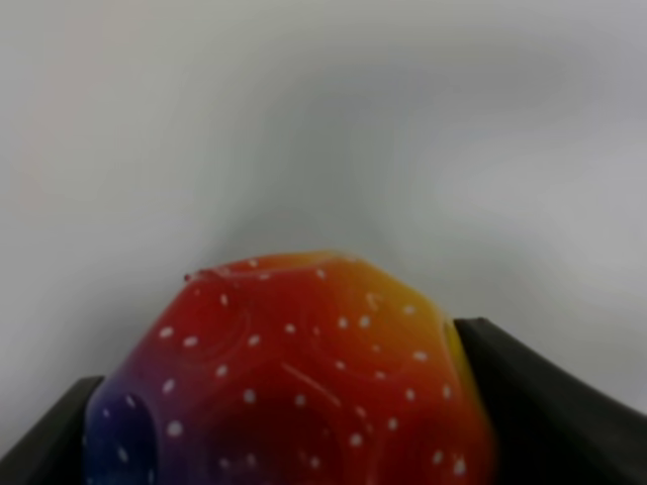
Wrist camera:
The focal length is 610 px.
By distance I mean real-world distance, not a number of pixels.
The vector from the spot at pixel x=27, y=394 to the spot at pixel x=38, y=385 has a length of 0.3 cm.
Relative to the camera, the spot at pixel x=38, y=385 sits at a depth of 15.7 cm.
From the viewpoint of this photo, the spot at pixel x=27, y=394 is 15.6 cm away.
